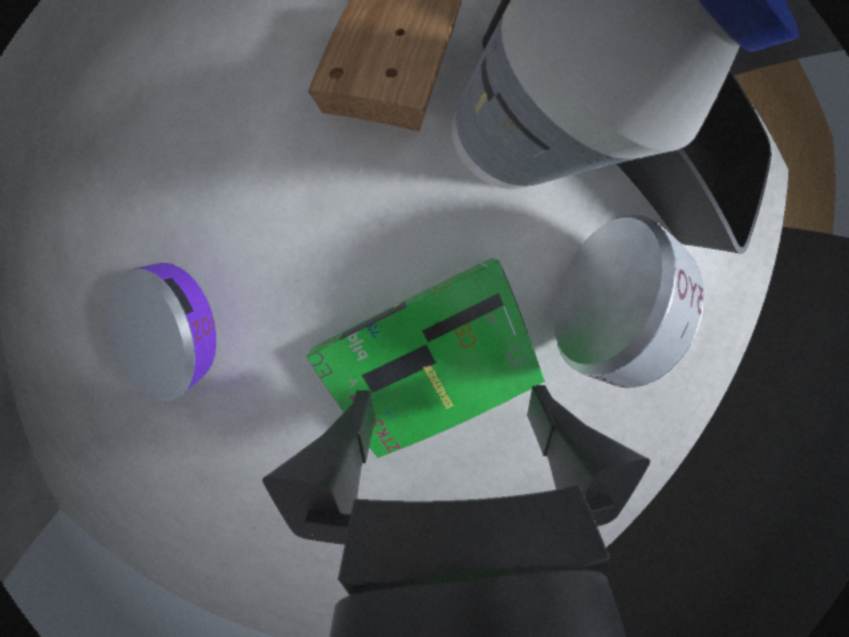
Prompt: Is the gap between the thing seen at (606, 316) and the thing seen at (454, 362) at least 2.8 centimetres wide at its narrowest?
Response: no

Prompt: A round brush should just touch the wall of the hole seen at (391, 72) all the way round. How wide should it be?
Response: 0.6 centimetres

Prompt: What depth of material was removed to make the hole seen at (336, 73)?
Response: 0.4 centimetres

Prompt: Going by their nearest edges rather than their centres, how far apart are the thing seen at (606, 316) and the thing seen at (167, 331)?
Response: 19.9 centimetres

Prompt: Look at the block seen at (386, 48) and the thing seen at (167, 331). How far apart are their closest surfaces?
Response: 12.4 centimetres

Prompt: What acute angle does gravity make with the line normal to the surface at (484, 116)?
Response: 90 degrees

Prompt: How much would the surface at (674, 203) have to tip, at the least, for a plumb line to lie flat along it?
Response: 0 degrees

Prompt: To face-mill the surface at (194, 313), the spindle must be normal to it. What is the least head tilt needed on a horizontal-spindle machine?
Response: 0 degrees

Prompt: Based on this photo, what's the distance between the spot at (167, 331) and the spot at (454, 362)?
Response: 16.3 centimetres

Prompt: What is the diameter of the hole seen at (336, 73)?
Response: 0.7 centimetres

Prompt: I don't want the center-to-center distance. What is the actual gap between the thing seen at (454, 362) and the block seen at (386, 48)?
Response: 8.1 centimetres

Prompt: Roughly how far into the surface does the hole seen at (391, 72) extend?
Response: 0.6 centimetres

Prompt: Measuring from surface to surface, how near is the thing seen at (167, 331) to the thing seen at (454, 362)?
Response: 6.4 centimetres

